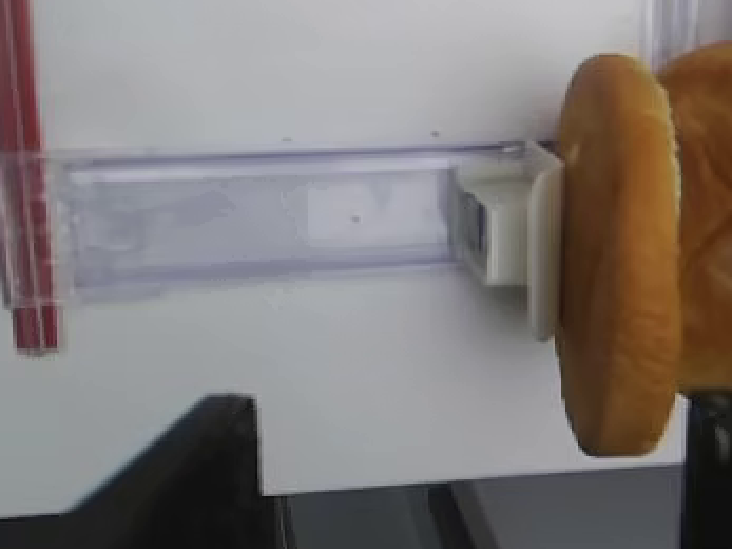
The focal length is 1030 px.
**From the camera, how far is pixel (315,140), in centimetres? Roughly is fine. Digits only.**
27

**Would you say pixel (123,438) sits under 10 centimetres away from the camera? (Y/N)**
N.

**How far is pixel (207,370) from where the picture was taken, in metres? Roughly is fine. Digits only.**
0.29

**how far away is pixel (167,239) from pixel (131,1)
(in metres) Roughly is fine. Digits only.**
0.06

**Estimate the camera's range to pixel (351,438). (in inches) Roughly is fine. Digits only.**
12

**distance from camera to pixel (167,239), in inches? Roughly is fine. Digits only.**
11

